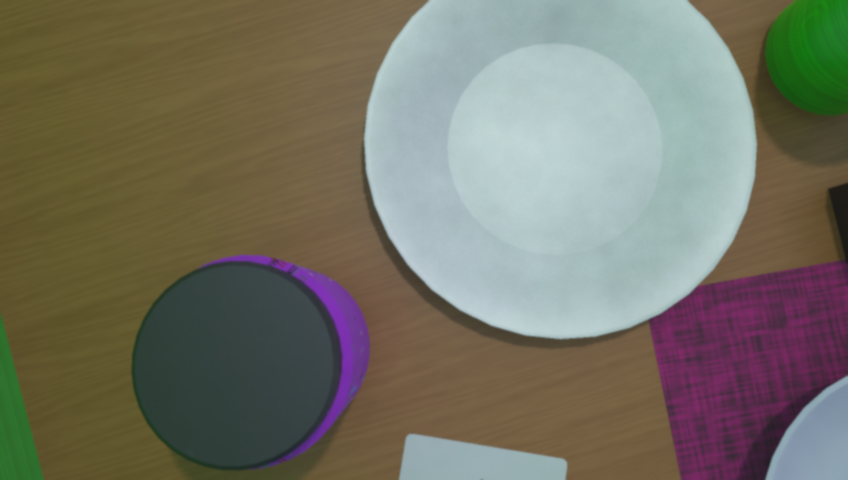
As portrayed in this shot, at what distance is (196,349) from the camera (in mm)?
279

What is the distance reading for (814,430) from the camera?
0.377m

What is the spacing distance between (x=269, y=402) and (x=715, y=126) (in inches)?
10.62

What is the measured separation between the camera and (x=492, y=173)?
15.76 inches

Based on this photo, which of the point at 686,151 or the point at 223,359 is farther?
the point at 686,151

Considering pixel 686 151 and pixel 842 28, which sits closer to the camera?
pixel 842 28

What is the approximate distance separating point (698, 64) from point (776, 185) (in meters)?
0.079

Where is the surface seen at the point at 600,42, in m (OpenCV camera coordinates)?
(0.096, -0.108, 0.405)

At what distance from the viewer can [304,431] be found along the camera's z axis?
0.906 ft

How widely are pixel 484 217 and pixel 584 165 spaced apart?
0.201 feet

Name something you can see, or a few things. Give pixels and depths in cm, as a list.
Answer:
- plate [560, 158]: 40.1 cm

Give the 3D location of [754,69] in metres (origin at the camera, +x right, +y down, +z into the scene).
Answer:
(0.183, -0.094, 0.409)

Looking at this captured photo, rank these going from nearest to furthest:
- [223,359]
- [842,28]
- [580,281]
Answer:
[223,359] → [842,28] → [580,281]

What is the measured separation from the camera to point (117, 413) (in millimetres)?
393

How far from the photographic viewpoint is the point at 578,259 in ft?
1.294

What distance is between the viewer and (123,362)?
0.395 m

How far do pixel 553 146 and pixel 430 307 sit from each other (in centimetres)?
11.0

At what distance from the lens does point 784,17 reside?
0.389m
